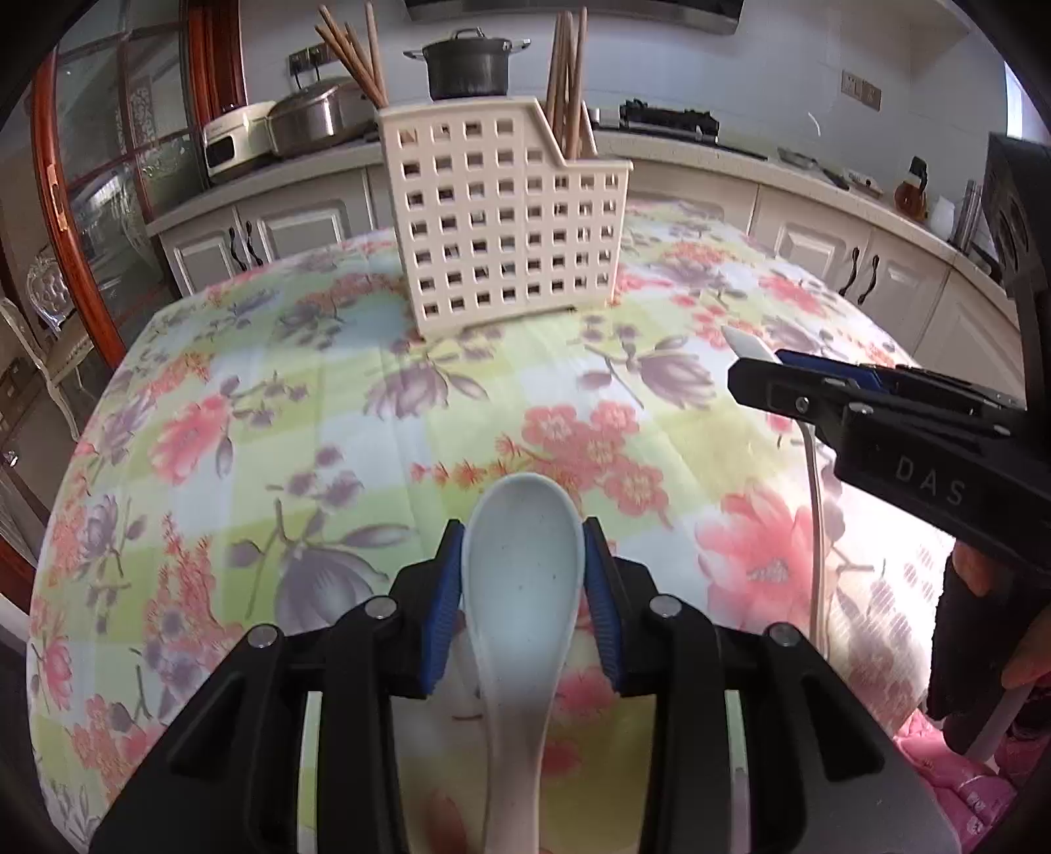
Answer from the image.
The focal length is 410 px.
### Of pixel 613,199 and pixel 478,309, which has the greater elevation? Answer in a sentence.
It's pixel 613,199.

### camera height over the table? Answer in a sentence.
The camera is at 14.8 cm.

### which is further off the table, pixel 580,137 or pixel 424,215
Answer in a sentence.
It's pixel 580,137.

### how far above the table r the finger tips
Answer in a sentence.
I'd estimate 2.9 cm.

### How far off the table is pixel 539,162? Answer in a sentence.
It's 11.1 cm up.

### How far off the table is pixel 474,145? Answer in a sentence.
Its height is 12.3 cm.

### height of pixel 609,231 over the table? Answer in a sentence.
It's 6.1 cm up.

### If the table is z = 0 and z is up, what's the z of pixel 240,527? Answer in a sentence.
It's 0.0 cm up.

